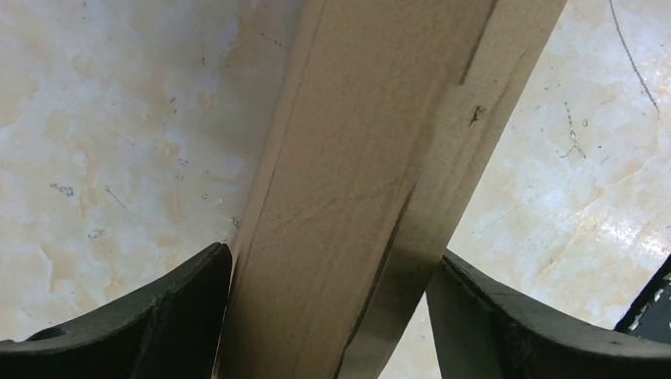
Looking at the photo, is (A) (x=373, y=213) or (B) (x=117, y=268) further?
(B) (x=117, y=268)

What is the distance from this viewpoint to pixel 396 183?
117mm

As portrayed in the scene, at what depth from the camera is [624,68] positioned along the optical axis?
0.201 metres

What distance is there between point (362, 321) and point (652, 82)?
0.187 m

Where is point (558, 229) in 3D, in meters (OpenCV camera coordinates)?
(0.119, 0.021, 0.227)

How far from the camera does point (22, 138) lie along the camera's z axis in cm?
18.4

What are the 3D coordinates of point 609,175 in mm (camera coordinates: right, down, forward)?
(141, -7, 219)

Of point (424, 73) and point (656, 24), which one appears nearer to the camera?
point (424, 73)

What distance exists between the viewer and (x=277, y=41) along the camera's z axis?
0.596 ft

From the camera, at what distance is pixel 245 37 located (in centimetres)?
18.0

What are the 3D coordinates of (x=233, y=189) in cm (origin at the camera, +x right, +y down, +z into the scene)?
(-4.9, 0.0, 20.2)

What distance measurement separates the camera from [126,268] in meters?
0.209

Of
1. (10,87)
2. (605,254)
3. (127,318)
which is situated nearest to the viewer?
(127,318)

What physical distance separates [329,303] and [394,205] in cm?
3.5

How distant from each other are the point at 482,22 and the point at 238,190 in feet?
0.438

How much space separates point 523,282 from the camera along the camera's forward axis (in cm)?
23.6

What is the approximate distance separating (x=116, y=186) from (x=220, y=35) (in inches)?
3.33

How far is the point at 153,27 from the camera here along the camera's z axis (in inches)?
6.89

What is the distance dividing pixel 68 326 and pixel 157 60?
134 mm

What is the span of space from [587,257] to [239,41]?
0.213 m

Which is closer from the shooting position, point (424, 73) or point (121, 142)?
point (424, 73)

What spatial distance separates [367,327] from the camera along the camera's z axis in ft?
0.423

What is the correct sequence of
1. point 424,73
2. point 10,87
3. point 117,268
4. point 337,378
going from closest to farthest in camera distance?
point 424,73, point 337,378, point 10,87, point 117,268
